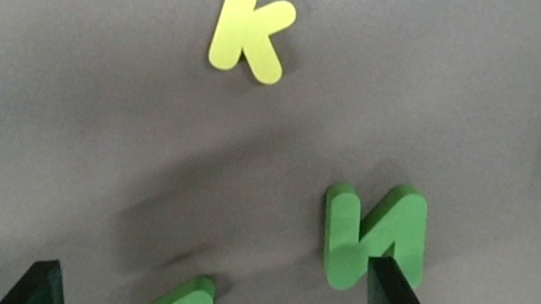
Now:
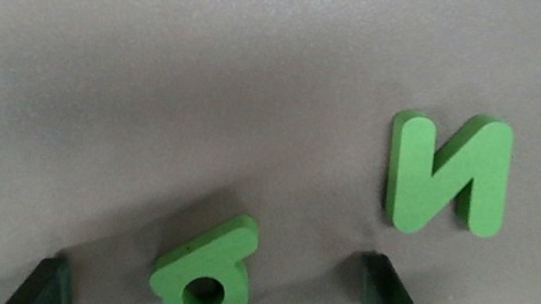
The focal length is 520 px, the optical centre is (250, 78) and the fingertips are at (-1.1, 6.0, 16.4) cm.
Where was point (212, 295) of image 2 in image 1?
out of view
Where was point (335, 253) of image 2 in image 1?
out of view
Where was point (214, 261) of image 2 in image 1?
out of view
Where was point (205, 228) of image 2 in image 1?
[169, 290]
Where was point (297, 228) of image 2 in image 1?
[247, 288]
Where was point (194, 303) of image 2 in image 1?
out of view
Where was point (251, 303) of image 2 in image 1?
out of view
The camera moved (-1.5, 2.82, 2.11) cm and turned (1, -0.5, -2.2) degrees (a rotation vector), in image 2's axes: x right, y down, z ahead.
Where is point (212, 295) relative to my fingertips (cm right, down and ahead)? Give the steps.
In image 1: out of view, so can't triangulate
Depth ≈ 14.8 cm
Right of the camera = (x - centre x) · depth / focal length = (212 - 250) · 14.8 / 520 = -1.1 cm
Down from the camera = (y - centre y) · depth / focal length = (295 - 78) · 14.8 / 520 = 6.2 cm
Offset = (right, down, depth) - fingertips = (-1.1, 6.2, 14.8) - (-1.1, 6.0, 16.4) = (0.0, 0.2, -1.6) cm
Is that point where the fingertips would close? yes
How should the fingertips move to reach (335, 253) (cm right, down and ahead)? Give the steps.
In image 1: out of view, so can't triangulate
Depth ≈ 14.5 cm
Right of the camera = (x - centre x) · depth / focal length = (335 - 250) · 14.5 / 520 = 2.4 cm
Down from the camera = (y - centre y) · depth / focal length = (253 - 78) · 14.5 / 520 = 4.9 cm
Offset = (right, down, depth) - fingertips = (2.4, 4.9, 14.5) - (-1.1, 6.0, 16.4) = (3.5, -1.1, -1.9) cm
Is that point where the fingertips would close? maybe
